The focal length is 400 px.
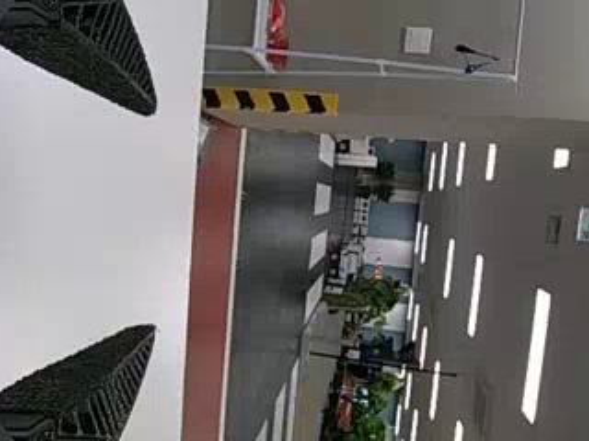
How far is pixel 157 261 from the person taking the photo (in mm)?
473

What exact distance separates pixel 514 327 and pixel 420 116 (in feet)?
11.719

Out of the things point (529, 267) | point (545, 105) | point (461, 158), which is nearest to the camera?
point (545, 105)

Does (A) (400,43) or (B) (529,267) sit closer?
(A) (400,43)

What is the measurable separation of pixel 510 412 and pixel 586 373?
1720mm

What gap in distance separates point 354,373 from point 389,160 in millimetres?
6943

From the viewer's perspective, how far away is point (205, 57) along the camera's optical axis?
6.838ft

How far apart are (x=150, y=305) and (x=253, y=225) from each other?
3.252 metres

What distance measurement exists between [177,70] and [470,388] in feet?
21.933

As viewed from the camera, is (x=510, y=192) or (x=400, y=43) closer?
(x=400, y=43)

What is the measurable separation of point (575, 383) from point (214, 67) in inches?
135.46

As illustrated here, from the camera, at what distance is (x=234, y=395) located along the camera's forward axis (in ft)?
12.124

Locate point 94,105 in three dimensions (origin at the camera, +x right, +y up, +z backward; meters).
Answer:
(-0.171, 0.099, -0.350)

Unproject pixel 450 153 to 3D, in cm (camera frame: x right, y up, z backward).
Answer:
(382.4, 165.1, -956.1)

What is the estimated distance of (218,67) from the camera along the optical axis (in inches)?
82.00

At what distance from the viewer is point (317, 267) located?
766.7 centimetres

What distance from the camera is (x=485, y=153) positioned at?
21.328 feet

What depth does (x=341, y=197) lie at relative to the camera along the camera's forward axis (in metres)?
10.445

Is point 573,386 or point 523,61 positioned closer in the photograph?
point 523,61

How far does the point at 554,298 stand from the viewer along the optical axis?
346.9 centimetres

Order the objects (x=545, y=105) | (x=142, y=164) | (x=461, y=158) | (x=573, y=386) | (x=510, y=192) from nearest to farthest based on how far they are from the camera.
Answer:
(x=142, y=164), (x=545, y=105), (x=573, y=386), (x=510, y=192), (x=461, y=158)

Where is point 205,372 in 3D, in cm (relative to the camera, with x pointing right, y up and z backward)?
(-66.6, -114.3, -303.5)

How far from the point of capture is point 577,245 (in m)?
3.161
